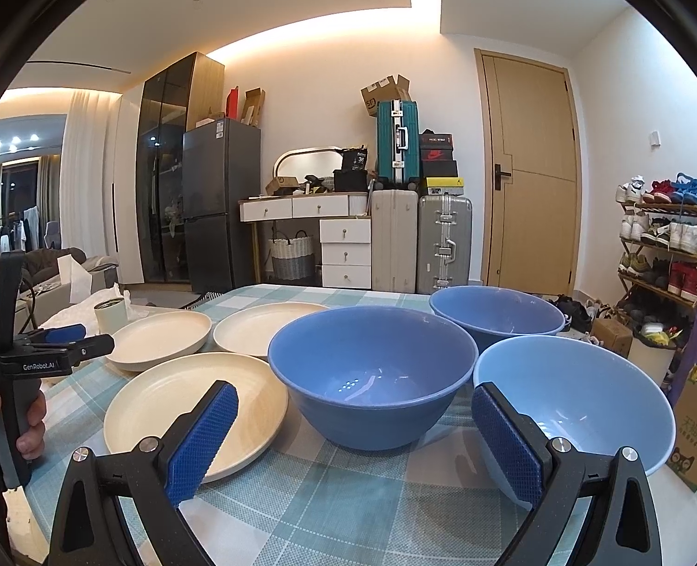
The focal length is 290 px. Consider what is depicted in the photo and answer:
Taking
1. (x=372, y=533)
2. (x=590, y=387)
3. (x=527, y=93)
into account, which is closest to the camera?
(x=372, y=533)

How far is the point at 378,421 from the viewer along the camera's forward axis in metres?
0.170

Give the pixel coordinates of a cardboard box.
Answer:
(693, 430)

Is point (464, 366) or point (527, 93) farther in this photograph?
point (527, 93)

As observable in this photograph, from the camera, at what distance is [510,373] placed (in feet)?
0.714

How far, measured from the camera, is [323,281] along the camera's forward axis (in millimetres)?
2199

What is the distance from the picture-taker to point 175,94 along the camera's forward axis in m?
2.435

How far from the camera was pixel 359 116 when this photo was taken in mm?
2327

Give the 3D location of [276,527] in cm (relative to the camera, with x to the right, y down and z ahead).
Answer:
(-5.3, 17.2, 14.1)

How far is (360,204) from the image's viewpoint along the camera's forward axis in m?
2.023

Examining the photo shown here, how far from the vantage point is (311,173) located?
8.022 ft

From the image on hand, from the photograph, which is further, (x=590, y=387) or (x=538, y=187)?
(x=538, y=187)

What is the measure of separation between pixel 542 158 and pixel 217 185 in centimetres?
303.7

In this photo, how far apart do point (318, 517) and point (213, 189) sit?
261.4cm

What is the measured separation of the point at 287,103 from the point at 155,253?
2.300 metres

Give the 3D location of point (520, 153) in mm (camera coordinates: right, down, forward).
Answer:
(1605, -1265, 2134)

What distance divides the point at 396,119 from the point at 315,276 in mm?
1424

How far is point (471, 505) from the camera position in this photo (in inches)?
5.95
